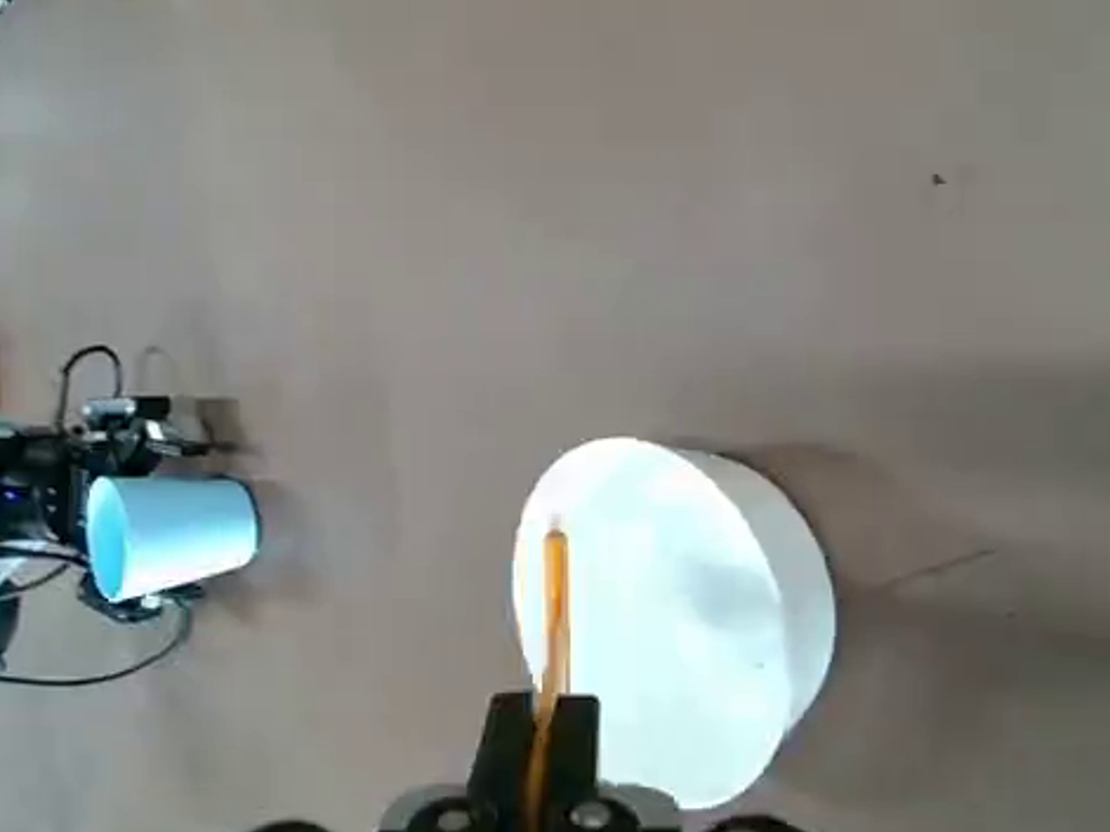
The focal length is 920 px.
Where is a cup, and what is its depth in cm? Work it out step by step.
Pixel: (161, 533)
Edges: (87, 540), (257, 533)
Apparent size = √((257 − 87)² + (540 − 533)²) = 170 px
Real size ≈ 10.1 cm
Distance = focal length × real size ÷ apparent size = 920 × 10.1 ÷ 170 = 54.7 cm
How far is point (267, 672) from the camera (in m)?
0.598
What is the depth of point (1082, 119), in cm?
22.5
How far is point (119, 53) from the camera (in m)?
0.682
